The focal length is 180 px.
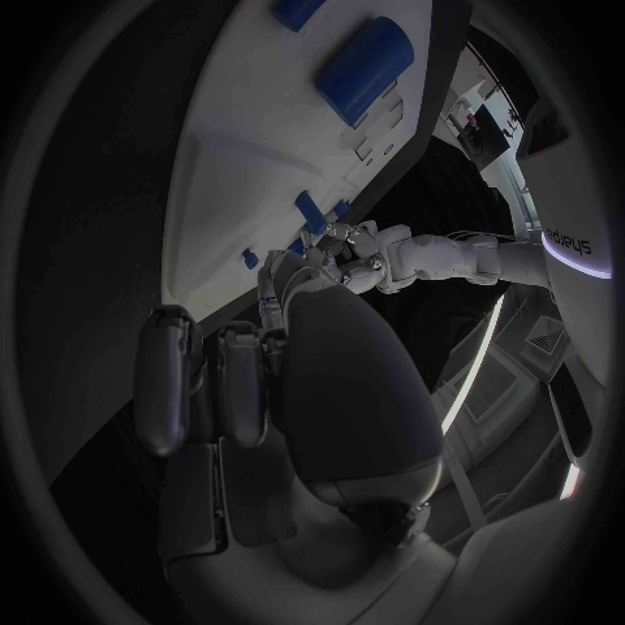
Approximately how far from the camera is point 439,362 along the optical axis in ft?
3.646

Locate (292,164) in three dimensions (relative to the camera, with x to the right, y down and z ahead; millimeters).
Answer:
(-12, -90, 115)

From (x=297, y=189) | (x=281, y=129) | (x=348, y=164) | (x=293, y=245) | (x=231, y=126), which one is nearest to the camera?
(x=231, y=126)

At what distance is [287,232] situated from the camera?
20.9 cm

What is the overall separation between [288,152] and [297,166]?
1.2 cm

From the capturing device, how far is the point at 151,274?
100mm

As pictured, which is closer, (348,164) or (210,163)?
(210,163)

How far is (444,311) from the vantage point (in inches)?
42.76

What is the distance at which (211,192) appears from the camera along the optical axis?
77 millimetres

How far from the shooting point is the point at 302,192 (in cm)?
15.4

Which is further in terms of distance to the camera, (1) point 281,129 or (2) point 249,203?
(2) point 249,203

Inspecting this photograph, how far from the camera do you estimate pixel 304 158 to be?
0.426ft

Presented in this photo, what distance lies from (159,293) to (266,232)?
0.111m

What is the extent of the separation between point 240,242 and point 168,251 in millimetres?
61

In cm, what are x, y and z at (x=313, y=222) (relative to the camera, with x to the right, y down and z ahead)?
(0.5, -6.8, 15.8)

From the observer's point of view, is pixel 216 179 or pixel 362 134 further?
pixel 362 134

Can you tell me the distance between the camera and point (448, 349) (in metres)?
1.116

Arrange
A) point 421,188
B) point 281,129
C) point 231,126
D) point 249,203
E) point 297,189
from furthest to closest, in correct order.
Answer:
point 421,188 → point 297,189 → point 249,203 → point 281,129 → point 231,126

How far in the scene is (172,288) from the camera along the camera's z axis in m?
0.106

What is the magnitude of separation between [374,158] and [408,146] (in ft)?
0.619

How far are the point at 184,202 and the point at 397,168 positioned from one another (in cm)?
53.6

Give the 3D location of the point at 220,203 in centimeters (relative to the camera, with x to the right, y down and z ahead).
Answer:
(-5.2, -5.2, 8.9)

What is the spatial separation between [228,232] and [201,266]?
0.096ft
